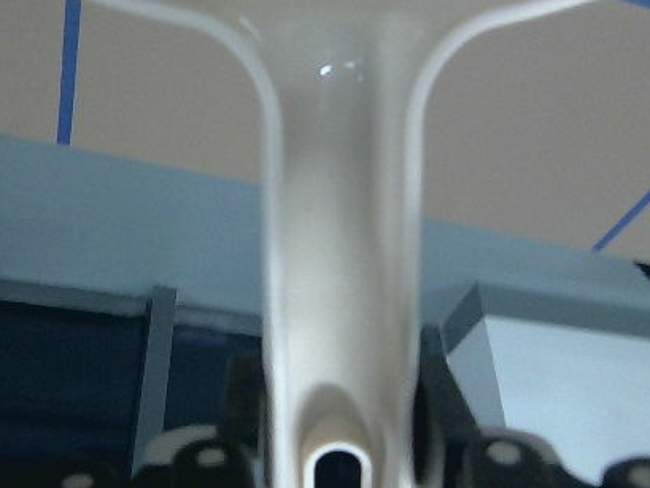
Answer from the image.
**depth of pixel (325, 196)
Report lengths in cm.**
Maybe 14.3 centimetres.

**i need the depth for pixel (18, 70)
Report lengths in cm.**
Roughly 47.2 centimetres from the viewpoint.

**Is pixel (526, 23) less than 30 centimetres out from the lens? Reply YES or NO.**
NO.

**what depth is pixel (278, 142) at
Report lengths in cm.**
Around 14.5 centimetres.

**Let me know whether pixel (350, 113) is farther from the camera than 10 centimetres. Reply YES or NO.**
YES.

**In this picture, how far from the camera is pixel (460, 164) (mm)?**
That's 570 millimetres.

